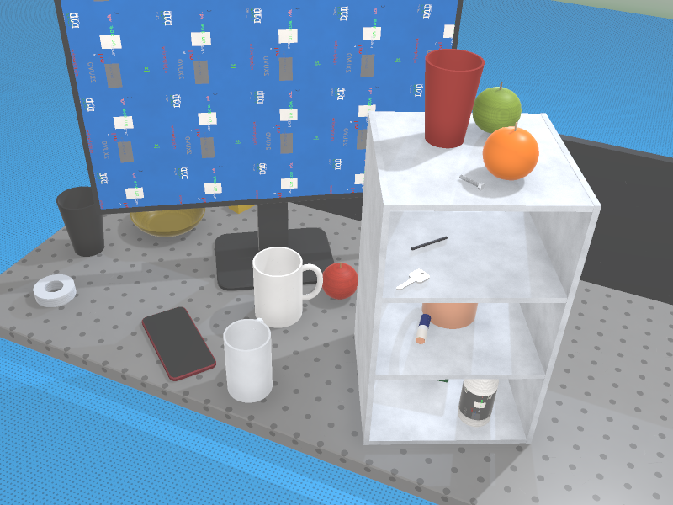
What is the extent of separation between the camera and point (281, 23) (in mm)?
1117

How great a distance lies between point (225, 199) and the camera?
128.7 centimetres

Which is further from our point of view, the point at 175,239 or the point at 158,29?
the point at 175,239

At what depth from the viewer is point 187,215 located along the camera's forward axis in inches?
58.66

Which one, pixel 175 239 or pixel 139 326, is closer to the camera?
pixel 139 326

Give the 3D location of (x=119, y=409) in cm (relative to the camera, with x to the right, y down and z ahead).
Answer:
(-59.9, 43.2, 200.4)

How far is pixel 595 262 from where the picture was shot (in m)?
1.453

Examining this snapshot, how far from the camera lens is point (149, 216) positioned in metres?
1.478

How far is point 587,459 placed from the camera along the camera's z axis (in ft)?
3.403

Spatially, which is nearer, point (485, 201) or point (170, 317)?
point (485, 201)

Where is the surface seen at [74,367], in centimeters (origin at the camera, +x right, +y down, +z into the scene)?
(-76.5, 33.5, 212.5)

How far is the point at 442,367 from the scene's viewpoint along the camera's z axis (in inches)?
38.48

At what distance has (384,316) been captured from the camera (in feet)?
3.467

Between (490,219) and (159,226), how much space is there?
717 mm

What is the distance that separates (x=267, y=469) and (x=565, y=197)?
50.51 inches

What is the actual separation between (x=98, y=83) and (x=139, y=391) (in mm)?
1156

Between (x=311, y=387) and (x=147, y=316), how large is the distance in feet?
1.070
